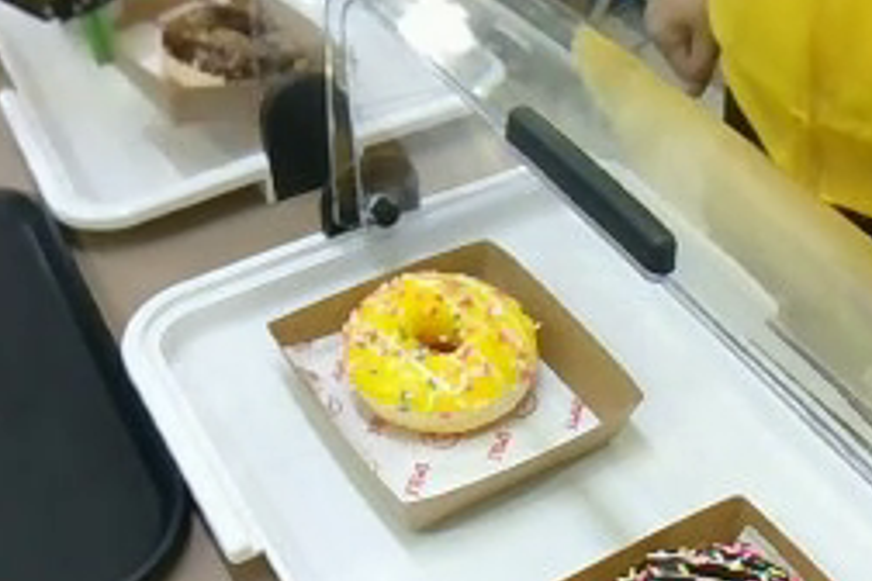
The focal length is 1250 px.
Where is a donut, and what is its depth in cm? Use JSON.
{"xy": [441, 351], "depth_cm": 60.1}
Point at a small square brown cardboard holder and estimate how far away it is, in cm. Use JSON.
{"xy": [572, 354], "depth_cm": 60.5}
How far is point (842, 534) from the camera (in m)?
0.55
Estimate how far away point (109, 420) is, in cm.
60.3
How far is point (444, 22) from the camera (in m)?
0.54
